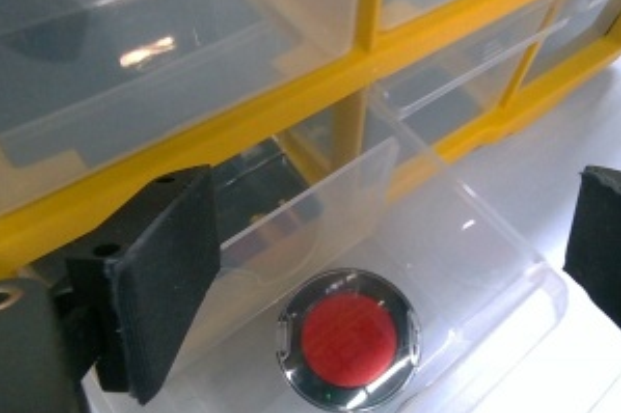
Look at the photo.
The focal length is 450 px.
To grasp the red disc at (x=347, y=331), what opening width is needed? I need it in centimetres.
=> Around 3.9cm
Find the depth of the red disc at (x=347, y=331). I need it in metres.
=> Around 0.190m
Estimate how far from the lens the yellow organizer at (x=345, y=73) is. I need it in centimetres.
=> Around 14.7cm
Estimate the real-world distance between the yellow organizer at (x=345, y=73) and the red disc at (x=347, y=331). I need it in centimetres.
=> Around 10.3cm
